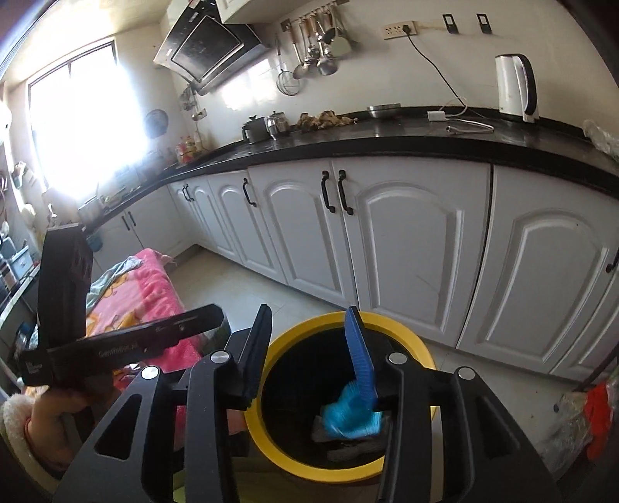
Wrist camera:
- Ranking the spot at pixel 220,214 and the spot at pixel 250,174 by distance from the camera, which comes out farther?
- the spot at pixel 220,214
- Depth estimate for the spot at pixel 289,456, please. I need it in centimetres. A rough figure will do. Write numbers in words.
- twenty-two centimetres
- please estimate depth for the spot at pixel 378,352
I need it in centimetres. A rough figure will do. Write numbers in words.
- eight centimetres
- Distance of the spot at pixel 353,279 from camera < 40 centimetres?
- no
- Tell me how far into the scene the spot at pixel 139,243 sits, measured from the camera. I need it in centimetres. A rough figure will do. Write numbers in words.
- one hundred fifty-seven centimetres
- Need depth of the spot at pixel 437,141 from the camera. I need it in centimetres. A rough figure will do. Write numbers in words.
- thirty-seven centimetres
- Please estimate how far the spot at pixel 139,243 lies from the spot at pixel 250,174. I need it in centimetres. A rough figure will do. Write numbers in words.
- one hundred thirty-six centimetres
